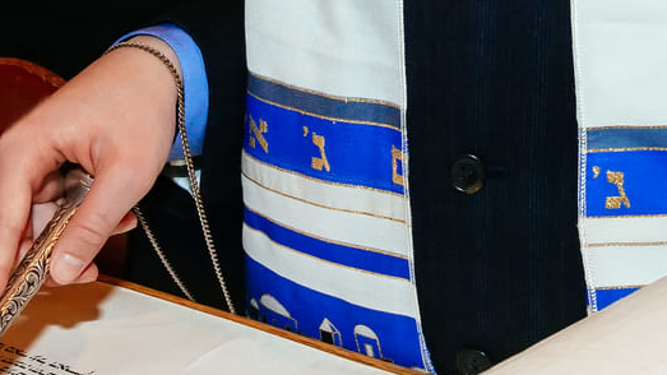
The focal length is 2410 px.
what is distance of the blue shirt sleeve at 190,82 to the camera 1.44m
